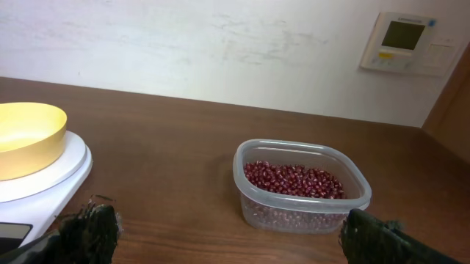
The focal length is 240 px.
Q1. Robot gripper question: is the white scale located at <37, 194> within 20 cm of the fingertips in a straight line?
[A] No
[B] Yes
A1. [A] No

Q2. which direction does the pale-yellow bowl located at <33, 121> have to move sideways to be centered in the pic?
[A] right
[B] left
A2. [A] right

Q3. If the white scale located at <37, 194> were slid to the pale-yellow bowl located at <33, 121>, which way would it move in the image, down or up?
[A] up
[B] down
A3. [A] up

